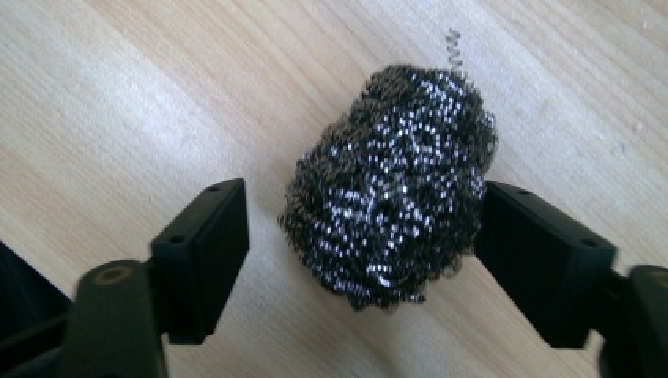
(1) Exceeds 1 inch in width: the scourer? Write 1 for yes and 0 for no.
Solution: 1
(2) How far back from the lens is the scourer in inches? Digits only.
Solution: 3.2
